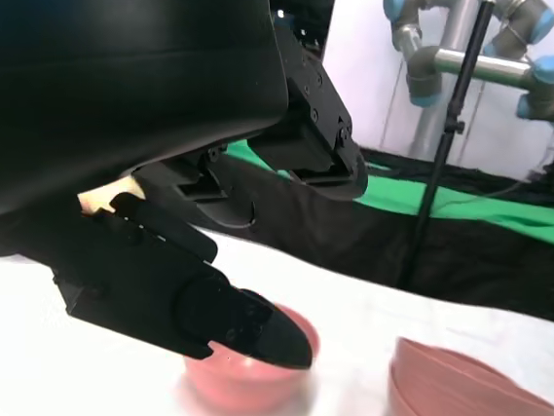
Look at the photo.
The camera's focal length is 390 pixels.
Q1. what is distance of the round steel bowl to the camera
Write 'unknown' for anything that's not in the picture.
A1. unknown

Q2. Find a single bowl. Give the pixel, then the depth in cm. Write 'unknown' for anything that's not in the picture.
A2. column 241, row 379, 26.0 centimetres

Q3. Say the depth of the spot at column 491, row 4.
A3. I'd estimate 70.3 centimetres.

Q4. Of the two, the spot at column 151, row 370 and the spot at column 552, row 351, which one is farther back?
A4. Farther: the spot at column 552, row 351

